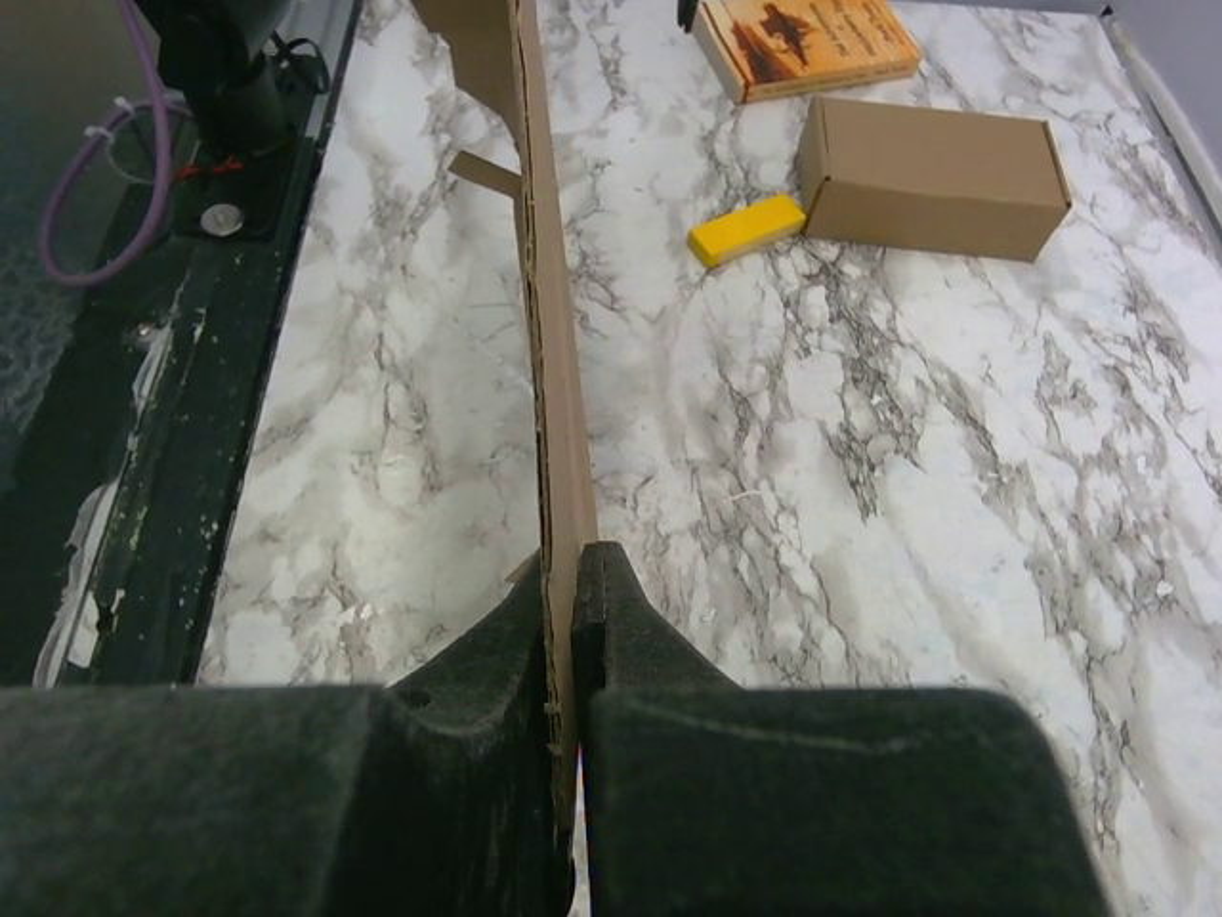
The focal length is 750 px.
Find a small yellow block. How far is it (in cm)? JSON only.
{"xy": [745, 230], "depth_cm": 54.5}
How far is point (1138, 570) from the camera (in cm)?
45.7
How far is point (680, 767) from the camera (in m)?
0.032
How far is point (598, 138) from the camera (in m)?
0.601
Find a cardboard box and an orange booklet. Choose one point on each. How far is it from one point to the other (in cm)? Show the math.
Cardboard box: at (961, 182), depth: about 53.2 cm
Orange booklet: at (770, 48), depth: about 63.7 cm
Offset across the image: about 19.1 cm
Depth offset = 63.7 - 53.2 = 10.5 cm
Distance = sqrt(offset across the image^2 + depth offset^2) = sqrt(19.1^2 + 10.5^2) = 21.8 cm
